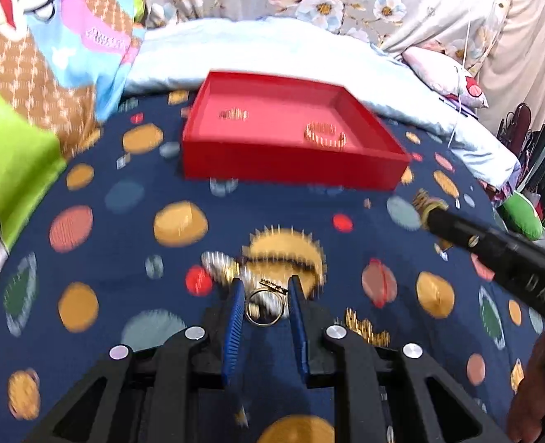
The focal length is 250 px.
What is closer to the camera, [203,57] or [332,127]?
[332,127]

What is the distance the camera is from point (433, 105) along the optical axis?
59.0cm

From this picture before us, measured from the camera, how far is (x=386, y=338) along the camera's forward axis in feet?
0.542

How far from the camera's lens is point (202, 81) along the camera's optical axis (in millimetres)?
376

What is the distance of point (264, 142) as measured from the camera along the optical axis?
21.8 cm

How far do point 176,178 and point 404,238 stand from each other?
9.50 inches

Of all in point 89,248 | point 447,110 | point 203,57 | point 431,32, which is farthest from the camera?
point 431,32

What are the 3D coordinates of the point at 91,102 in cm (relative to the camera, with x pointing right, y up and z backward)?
(-26.9, 17.8, -27.8)

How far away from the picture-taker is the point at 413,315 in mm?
180

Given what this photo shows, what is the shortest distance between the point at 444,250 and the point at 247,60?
1.643 ft

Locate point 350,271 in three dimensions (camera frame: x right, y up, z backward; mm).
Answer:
(65, -42, -202)

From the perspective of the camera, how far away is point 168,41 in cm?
55.8

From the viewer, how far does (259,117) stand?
353 millimetres

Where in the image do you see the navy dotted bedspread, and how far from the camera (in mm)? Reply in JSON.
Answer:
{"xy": [120, 239], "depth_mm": 183}

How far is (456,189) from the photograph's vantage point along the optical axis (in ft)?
1.102

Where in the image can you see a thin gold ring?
(264, 309)

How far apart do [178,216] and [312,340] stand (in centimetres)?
16.9

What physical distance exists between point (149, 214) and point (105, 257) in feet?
0.185

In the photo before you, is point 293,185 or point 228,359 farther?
point 293,185
